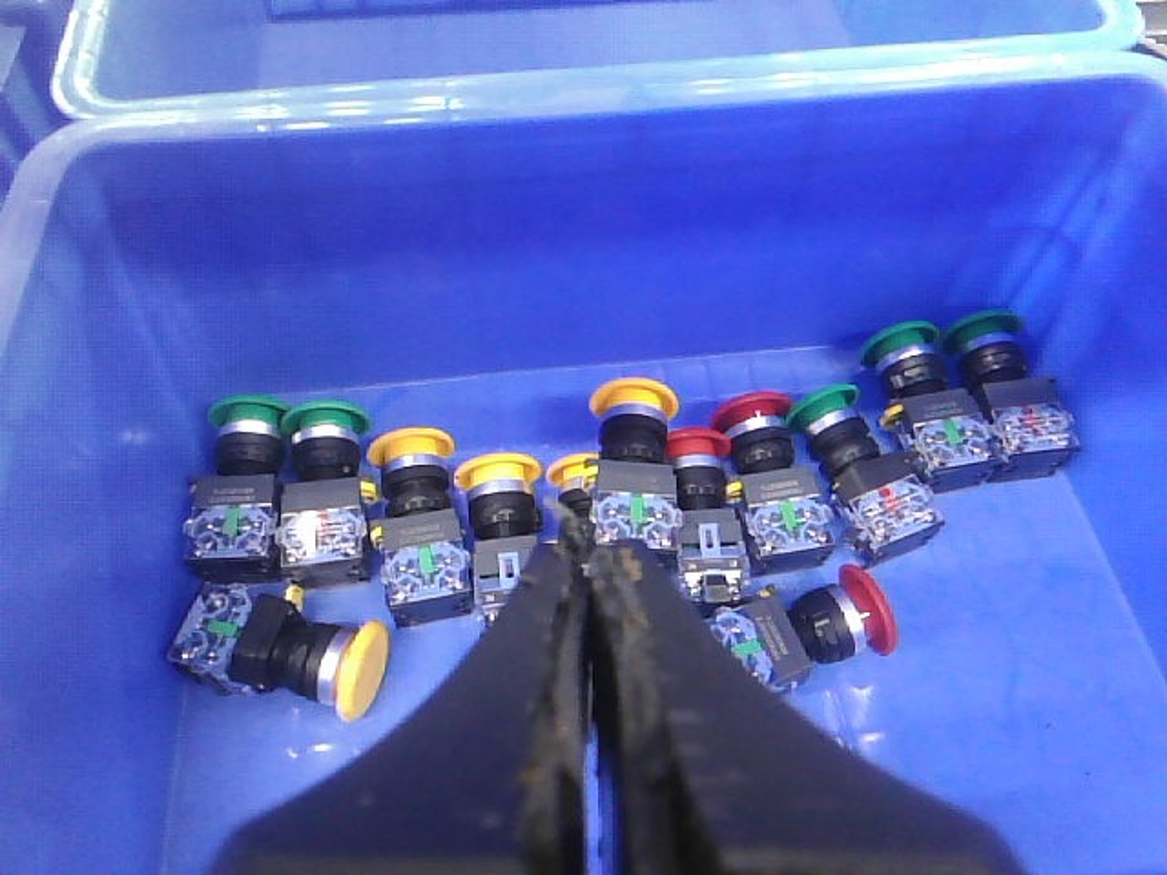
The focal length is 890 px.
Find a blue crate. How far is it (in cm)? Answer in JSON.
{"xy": [208, 55], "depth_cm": 47.8}
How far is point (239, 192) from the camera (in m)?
0.330
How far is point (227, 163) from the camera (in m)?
0.319
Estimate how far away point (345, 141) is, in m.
0.318
